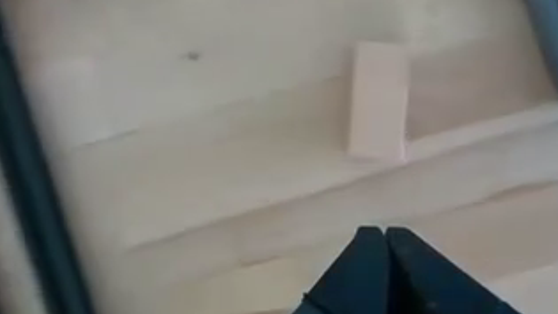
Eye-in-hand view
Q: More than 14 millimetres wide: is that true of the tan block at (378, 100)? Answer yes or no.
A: Yes.
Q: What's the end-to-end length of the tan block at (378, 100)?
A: Approx. 68 millimetres.
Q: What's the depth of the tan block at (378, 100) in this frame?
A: Approx. 334 millimetres.
